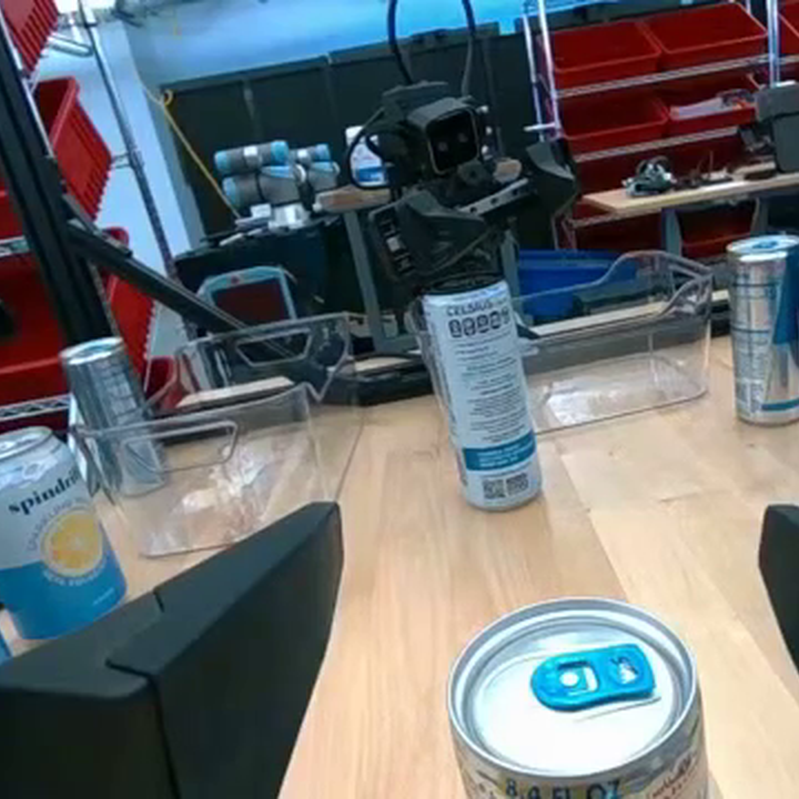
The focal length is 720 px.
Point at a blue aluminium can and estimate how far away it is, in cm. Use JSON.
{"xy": [766, 256], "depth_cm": 50.8}
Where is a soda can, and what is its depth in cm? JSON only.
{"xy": [575, 691], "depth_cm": 18.9}
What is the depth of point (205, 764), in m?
0.07
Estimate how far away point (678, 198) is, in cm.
301.2
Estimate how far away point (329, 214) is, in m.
3.05
